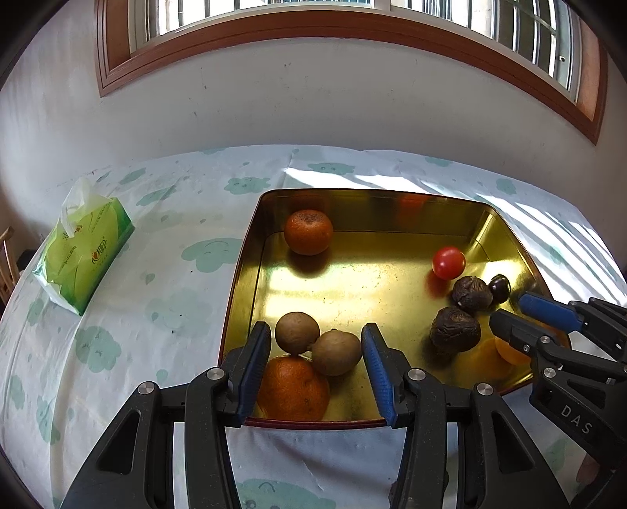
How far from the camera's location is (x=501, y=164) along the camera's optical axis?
0.46m

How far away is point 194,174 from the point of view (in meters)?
0.33

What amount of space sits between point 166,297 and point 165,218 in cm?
12.9

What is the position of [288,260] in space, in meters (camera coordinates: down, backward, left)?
(-0.004, -0.211, 0.023)

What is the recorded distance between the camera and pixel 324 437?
0.385ft

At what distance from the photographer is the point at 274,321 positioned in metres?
0.17

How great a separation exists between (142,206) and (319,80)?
0.41m

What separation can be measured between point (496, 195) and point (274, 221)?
37.2 centimetres

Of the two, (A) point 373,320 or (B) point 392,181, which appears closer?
(A) point 373,320

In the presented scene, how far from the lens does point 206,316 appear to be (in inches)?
6.76

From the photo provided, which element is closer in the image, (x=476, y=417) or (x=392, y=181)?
(x=476, y=417)

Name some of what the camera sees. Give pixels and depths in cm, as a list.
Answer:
- tray (251, 251): 17.2 cm

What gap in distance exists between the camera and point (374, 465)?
0.10 m

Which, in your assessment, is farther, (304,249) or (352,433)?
(304,249)

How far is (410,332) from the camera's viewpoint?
165 millimetres

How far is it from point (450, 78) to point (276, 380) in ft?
1.97

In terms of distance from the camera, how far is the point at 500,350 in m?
0.14

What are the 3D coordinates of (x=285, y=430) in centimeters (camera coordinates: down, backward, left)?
(10.0, -12.0, 1.8)
